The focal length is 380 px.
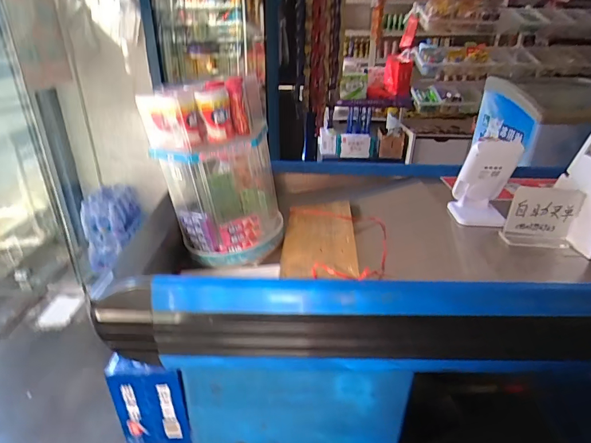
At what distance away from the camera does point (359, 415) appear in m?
0.690

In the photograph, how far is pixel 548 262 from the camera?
0.701m

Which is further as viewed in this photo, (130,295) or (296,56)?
(296,56)

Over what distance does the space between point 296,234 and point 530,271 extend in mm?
443

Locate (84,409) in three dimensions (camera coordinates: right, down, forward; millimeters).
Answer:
(-745, 665, 1357)

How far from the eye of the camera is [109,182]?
220.2 centimetres

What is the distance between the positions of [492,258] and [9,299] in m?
1.963

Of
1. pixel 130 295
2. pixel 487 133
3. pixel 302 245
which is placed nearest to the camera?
pixel 130 295

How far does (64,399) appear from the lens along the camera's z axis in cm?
137.8

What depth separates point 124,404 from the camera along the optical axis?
2.390 feet

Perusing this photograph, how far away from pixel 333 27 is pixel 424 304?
6.172 ft

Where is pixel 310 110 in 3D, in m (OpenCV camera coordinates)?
(0.086, -0.634, 2.186)

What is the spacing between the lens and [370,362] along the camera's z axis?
1.910 ft

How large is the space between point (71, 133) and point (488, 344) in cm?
210.0

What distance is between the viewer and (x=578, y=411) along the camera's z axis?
1064 millimetres

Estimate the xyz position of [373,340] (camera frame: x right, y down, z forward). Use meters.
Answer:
(0.112, 0.173, 0.557)

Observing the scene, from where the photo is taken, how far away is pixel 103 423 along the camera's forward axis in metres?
1.283

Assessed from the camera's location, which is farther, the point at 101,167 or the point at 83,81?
the point at 101,167

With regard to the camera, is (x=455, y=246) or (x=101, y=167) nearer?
(x=455, y=246)

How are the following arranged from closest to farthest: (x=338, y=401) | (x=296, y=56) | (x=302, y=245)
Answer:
(x=338, y=401) → (x=302, y=245) → (x=296, y=56)

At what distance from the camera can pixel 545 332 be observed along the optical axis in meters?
0.544

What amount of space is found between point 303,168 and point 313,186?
2.24 inches

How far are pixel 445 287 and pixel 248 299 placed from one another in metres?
0.281
